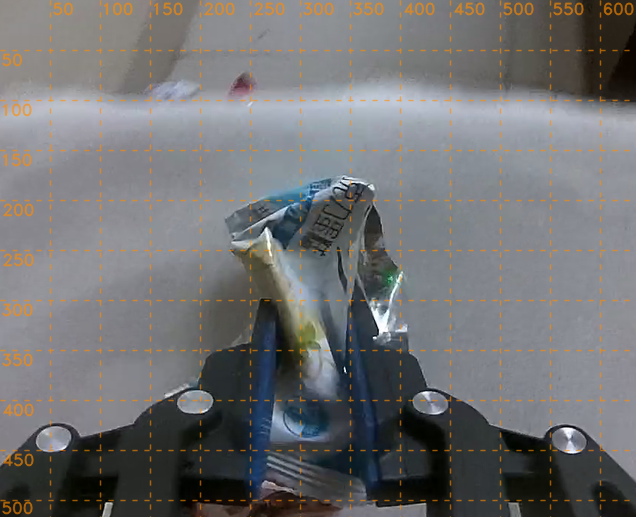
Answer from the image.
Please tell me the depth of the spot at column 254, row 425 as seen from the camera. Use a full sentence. From the viewpoint of this photo, the spot at column 254, row 425 is 3.1 inches away.
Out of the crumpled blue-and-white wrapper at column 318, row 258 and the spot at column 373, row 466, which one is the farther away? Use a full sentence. Of the crumpled blue-and-white wrapper at column 318, row 258 and the spot at column 373, row 466, the camera is farther from the crumpled blue-and-white wrapper at column 318, row 258.
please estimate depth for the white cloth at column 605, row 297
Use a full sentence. The distance from the camera to the white cloth at column 605, row 297 is 5.0 inches.
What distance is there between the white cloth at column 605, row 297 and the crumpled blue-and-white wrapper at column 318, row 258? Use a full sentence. In the real scene, the white cloth at column 605, row 297 and the crumpled blue-and-white wrapper at column 318, row 258 are separated by 3.7 inches, point to point.
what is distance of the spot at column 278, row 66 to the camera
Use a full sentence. The spot at column 278, row 66 appears at a camera distance of 27.8 inches.
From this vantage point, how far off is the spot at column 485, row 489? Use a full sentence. The camera sees the spot at column 485, row 489 at a depth of 2.4 inches.
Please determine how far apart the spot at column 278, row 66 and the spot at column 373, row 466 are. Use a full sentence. Measured in 3D, the distance from the spot at column 278, row 66 to the spot at column 373, row 466 is 28.7 inches.
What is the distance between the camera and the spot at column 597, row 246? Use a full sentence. The depth of the spot at column 597, row 246 is 5.1 inches.
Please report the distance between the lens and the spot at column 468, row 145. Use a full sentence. The spot at column 468, row 145 sits 5.8 inches from the camera.
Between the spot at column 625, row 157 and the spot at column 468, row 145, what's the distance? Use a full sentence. distance from the spot at column 625, row 157 to the spot at column 468, row 145 is roughly 2.3 inches
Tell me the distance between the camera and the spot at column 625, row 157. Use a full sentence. The distance from the camera to the spot at column 625, row 157 comes out to 5.1 inches.
